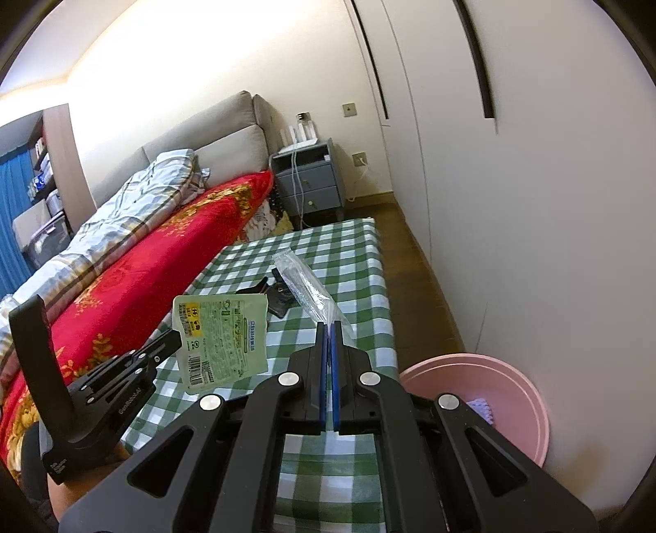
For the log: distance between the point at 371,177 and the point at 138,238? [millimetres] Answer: 1408
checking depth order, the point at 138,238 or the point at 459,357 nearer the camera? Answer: point at 459,357
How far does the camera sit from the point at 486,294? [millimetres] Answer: 409
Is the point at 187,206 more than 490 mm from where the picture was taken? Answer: Yes.
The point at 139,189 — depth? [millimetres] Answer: 1130
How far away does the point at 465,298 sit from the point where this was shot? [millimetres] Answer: 540
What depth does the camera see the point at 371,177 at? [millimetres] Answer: 1598
